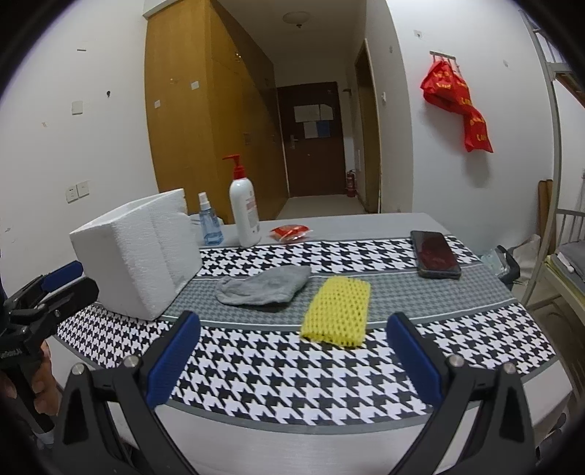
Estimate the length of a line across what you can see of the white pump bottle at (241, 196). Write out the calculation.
Actual size ≈ 19.9 cm
Opposite edges: (234, 154), (251, 246)
Size in pixels = √((251 - 234)² + (246 - 154)²) = 94 px
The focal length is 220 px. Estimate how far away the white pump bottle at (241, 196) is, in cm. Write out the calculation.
Depth = focal length × actual size / size in pixels = 220 × 19.9 / 94 = 46.6 cm
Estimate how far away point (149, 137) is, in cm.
134.6
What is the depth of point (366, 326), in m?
0.24
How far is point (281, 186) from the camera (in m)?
3.45
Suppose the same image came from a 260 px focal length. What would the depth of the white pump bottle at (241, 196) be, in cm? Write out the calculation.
Depth = focal length × actual size / size in pixels = 260 × 19.9 / 94 = 55.0 cm
